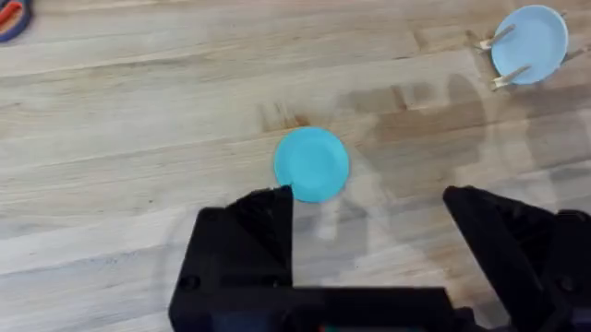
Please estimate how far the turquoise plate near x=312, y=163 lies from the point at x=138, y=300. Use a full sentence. From the turquoise plate near x=312, y=163 to the point at x=138, y=300 it is 31.1 centimeters.
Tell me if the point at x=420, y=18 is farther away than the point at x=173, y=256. Yes.
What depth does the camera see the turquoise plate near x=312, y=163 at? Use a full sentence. The turquoise plate near x=312, y=163 sits 51.2 centimeters from the camera.
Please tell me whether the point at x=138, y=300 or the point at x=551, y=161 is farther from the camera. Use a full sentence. Of the point at x=138, y=300 and the point at x=551, y=161, the camera is farther from the point at x=551, y=161.
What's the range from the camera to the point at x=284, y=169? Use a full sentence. The point at x=284, y=169 appears at a camera distance of 50.5 centimeters.
